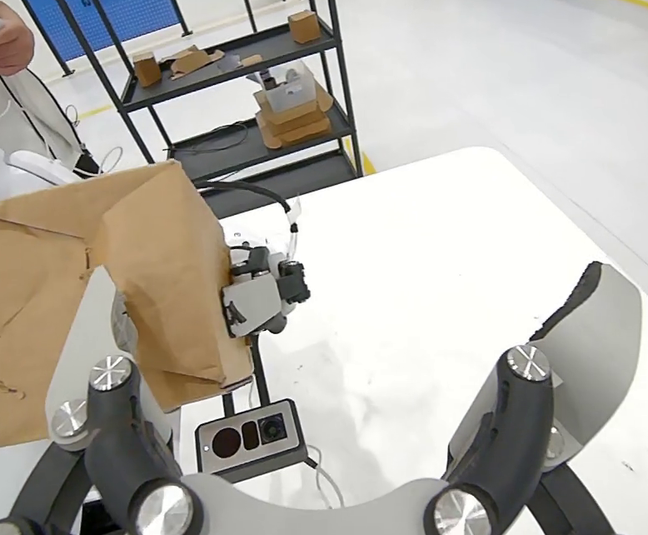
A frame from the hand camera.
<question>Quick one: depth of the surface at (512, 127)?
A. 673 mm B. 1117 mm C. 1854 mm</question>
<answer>C</answer>
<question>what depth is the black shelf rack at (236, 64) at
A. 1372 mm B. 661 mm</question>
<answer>A</answer>
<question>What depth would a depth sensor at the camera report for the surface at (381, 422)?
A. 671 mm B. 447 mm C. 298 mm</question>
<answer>B</answer>
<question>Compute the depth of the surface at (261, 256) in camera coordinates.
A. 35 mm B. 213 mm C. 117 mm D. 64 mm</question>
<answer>B</answer>
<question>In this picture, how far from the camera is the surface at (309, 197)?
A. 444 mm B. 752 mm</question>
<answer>B</answer>
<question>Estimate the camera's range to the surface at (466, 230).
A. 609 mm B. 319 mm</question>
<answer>A</answer>
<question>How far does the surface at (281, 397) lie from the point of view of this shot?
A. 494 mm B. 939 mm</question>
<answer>A</answer>
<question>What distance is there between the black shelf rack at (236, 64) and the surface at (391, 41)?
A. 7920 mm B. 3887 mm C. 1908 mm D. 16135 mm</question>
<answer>C</answer>
